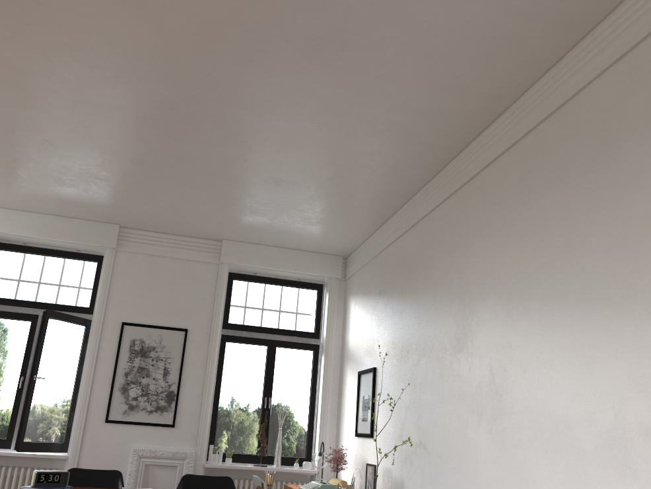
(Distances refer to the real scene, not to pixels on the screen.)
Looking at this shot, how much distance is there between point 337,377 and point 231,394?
1536 mm

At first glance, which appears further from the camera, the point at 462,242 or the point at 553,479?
the point at 462,242

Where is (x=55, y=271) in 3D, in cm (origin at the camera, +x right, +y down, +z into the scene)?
(-379, 38, 820)

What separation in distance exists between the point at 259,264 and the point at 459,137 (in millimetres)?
4114

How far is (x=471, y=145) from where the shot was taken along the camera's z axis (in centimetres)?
529

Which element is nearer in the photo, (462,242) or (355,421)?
(462,242)

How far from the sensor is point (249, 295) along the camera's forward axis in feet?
28.9

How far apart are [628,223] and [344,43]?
86.1 inches

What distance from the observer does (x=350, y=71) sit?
4422 millimetres

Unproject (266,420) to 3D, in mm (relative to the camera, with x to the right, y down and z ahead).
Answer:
(-827, 2463, 8134)

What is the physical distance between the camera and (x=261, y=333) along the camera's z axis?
8660 mm

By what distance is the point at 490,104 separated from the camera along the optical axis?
15.5 feet

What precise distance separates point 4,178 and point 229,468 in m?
4.68

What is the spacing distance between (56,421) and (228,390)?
2248 mm

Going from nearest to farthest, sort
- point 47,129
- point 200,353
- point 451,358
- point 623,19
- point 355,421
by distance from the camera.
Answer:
point 623,19 → point 451,358 → point 47,129 → point 355,421 → point 200,353

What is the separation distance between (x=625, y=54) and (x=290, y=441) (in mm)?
6637

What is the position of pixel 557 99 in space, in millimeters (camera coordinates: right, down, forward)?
(1611, -1005, 4097)

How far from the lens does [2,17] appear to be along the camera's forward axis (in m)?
4.10

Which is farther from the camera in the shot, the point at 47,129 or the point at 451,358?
the point at 47,129

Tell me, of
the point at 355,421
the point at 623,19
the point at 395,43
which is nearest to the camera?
the point at 623,19

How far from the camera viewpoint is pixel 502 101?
467cm

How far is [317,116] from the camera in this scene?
16.7 ft

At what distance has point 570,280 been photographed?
3.70 m
